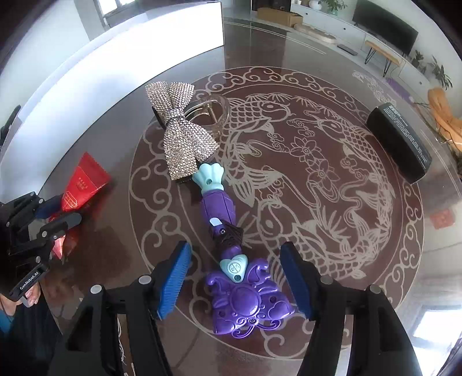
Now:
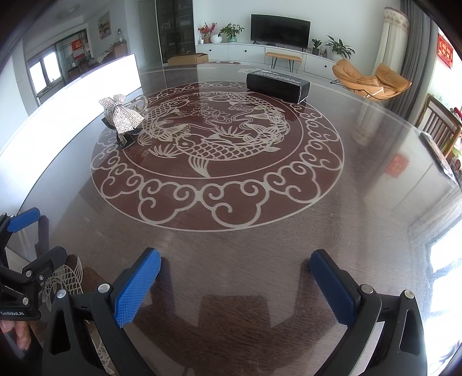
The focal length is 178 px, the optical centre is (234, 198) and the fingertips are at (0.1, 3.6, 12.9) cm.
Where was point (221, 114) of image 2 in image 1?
[329, 174]
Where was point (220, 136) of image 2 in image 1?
[316, 229]
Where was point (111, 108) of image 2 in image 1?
[164, 119]
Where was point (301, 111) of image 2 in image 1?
[409, 200]
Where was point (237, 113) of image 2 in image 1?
[349, 180]
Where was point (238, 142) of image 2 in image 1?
[333, 251]
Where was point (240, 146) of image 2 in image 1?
[331, 259]
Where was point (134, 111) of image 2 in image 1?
[201, 130]
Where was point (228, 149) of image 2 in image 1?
[317, 260]
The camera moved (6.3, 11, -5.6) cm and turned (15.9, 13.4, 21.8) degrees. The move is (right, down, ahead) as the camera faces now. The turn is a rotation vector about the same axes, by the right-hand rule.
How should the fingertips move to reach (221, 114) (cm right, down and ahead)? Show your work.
Match in image 1: (329, 174)
Lens distortion: large, but it mostly cancels out here
With the camera's turn undone = (329, 174) rotated by (-15.9, -13.4, -21.8) degrees = (275, 200)
Parallax in y = 200 − 114 = 86 px
Pixels from centre = 200 − 198 = 2 px
Depth = (focal length × move down − pixels from centre × move ahead) ÷ parallax = (178 × 11 − 2 × (-5.6)) ÷ 86 = (1958 − (-11.2)) ÷ 86 = 1969.2 ÷ 86 = 22.9 cm
Right of the camera ≈ -1.8 cm
Down from the camera ≈ -11.7 cm
Offset = (right, down, depth) − fingertips = (-1.8, -11.7, 22.9) − (0.1, 3.6, 12.9) = (-1.9, -15.3, 10.0) cm
Between the fingers? no
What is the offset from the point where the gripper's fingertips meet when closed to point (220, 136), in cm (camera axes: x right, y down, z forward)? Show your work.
Match in image 1: (316, 229)
Lens distortion: small
With the camera's turn undone = (316, 229) rotated by (-15.9, -13.4, -21.8) degrees = (288, 252)
Parallax in y = 252 − 136 = 116 px
Pixels from centre = 252 − 198 = 54 px
Depth = (focal length × move down − pixels from centre × move ahead) ÷ parallax = (178 × 11 − 54 × (-5.6)) ÷ 116 = (1958 − (-302.4)) ÷ 116 = 2260.4 ÷ 116 = 19.5 cm
Right of the camera ≈ -1.6 cm
Down from the camera ≈ -7.1 cm
Offset = (right, down, depth) − fingertips = (-1.6, -7.1, 19.5) − (0.1, 3.6, 12.9) = (-1.7, -10.7, 6.6) cm
Between the fingers? no
